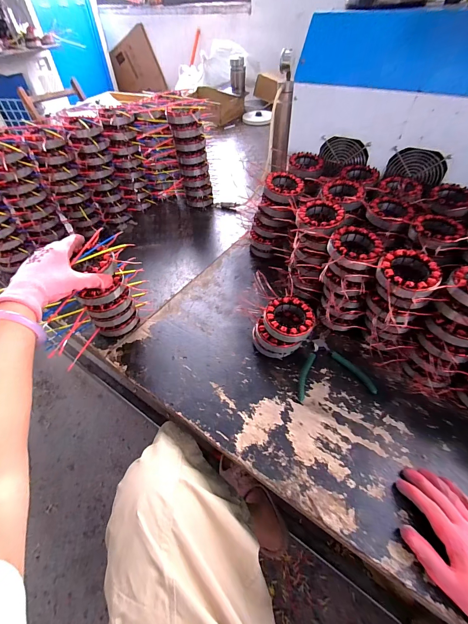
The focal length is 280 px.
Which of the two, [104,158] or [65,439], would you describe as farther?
[65,439]

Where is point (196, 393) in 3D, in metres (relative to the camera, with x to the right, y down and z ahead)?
(-0.066, 0.144, 0.500)

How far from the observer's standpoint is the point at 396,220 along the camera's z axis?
522mm

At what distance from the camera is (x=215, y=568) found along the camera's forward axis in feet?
1.32

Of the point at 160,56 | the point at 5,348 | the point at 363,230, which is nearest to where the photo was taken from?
the point at 5,348

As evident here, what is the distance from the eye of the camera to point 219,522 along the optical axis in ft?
1.39

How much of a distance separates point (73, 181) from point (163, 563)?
0.79 metres

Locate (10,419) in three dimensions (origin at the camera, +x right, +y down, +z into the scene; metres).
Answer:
(-0.221, 0.106, 0.280)

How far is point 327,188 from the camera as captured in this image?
0.60 metres

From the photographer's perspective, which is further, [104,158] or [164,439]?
[104,158]

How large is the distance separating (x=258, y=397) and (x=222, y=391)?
63 millimetres

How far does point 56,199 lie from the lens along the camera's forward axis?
70.8 centimetres

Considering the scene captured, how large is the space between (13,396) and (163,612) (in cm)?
31.0

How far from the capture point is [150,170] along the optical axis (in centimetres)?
84.5

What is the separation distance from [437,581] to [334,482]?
137 mm

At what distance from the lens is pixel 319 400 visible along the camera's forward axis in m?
0.49

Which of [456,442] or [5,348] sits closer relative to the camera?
[5,348]

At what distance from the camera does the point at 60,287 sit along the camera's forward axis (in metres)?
0.39

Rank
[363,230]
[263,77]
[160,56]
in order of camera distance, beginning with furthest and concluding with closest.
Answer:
[160,56] > [263,77] > [363,230]

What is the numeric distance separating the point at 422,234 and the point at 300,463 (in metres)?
0.43

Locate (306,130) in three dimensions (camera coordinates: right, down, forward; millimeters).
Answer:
(176, -440, 686)

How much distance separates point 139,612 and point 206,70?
204.6 centimetres

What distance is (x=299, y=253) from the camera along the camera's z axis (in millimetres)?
567
